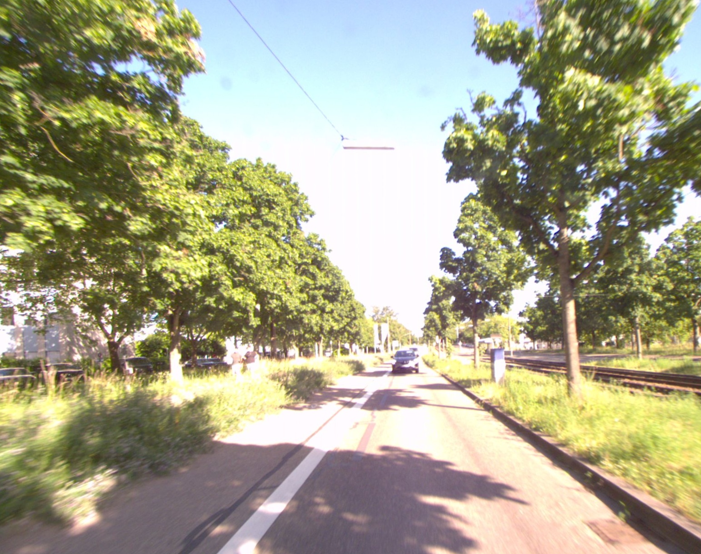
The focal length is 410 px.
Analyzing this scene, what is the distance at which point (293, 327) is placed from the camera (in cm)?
4043

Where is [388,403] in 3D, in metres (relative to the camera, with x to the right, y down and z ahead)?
(1.19, 3.89, 12.35)

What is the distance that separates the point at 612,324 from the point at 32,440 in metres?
55.4

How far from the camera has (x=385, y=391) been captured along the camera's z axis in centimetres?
1630

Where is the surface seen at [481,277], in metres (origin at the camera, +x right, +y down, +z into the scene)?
(6.09, 0.00, 18.69)

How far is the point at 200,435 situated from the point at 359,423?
11.5ft

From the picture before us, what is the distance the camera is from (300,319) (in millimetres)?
36152

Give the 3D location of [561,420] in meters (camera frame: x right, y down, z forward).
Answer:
(3.75, 2.49, 6.62)

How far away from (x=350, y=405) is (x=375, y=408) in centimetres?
97

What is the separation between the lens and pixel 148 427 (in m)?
6.49

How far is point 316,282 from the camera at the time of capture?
32042 millimetres

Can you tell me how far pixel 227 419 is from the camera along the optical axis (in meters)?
8.04

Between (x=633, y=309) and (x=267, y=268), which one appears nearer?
(x=267, y=268)

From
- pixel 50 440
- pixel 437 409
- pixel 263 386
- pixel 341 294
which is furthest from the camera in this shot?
pixel 341 294

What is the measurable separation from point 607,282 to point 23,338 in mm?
51287

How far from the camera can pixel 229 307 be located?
69.5 feet

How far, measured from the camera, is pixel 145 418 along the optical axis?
20.7ft

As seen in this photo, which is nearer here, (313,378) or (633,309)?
(313,378)

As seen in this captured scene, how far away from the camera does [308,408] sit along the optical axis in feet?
39.8

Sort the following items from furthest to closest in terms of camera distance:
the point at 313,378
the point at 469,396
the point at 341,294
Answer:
the point at 341,294 → the point at 313,378 → the point at 469,396

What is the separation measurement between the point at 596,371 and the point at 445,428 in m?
20.5

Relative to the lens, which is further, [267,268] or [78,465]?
[267,268]

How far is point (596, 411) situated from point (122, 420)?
25.8 feet
